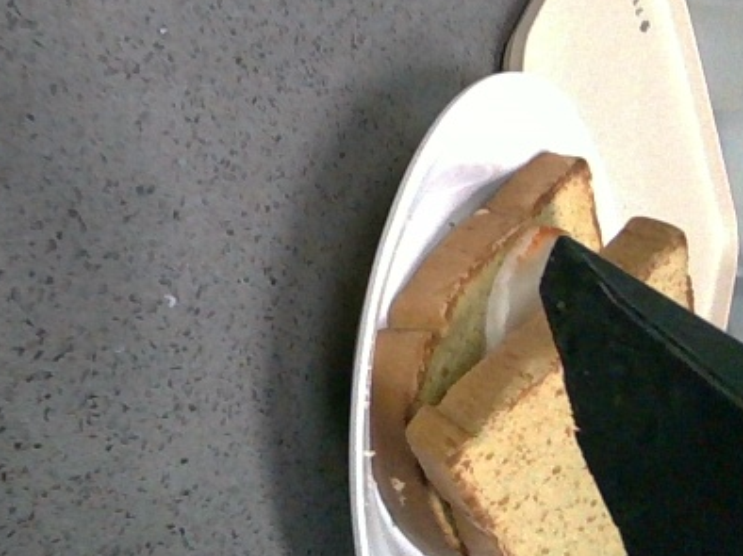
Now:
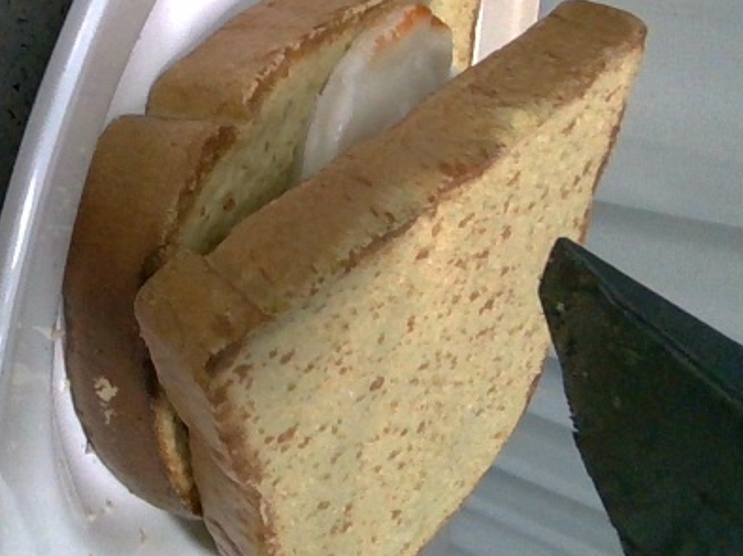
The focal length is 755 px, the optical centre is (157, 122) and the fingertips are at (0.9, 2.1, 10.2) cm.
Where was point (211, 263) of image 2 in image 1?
[439, 410]
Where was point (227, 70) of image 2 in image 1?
[428, 298]
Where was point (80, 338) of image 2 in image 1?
[378, 456]
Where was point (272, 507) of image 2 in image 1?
[507, 547]
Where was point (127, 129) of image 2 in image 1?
[382, 339]
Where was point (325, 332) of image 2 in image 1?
[509, 441]
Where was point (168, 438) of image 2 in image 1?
[439, 511]
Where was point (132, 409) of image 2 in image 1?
[415, 494]
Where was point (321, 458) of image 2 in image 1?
[532, 517]
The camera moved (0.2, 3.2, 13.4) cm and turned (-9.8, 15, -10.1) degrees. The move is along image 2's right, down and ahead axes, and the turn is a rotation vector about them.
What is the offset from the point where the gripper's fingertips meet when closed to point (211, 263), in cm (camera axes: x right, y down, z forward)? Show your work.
Match in image 1: (439, 410)
Lens distortion: small, but there's too little parallax to triangulate reliably
Depth ≈ 11.2 cm
Right of the camera = (x - centre x) · depth / focal length = (211 - 157) · 11.2 / 755 = 0.8 cm
Down from the camera = (y - centre y) · depth / focal length = (263 - 122) · 11.2 / 755 = 2.1 cm
From the fingertips = (right, down, depth) - fingertips = (0.8, 2.1, 11.2) - (0.9, 2.1, 10.2) = (-0.1, 0.0, 1.0) cm
If I closed now, would that point be between the fingertips? maybe
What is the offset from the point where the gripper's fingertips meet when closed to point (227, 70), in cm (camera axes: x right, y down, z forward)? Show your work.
Match in image 1: (428, 298)
Lens distortion: small
With the camera's turn undone = (428, 298) rotated by (9.8, -15, 10.1) degrees = (195, 185)
Shift in y = 185 - 70 = 115 px
Pixels from centre = 185 - 122 = 63 px
Depth = (focal length · move down - pixels from centre · move ahead) / shift = (755 · 3.2 - 63 · 13.4) / 115 = (2416 - 844.2) / 115 = 1571.8 / 115 = 13.7 cm
Right of the camera = (x - centre x) · depth / focal length = (227 - 157) · 13.7 / 755 = 1.3 cm
Down from the camera = (y - centre y) · depth / focal length = (70 - 122) · 13.7 / 755 = -0.9 cm
From the fingertips = (right, down, depth) - fingertips = (1.3, -0.9, 13.7) - (0.9, 2.1, 10.2) = (0.4, -3.0, 3.5) cm
If I closed now, would that point be between the fingertips? no
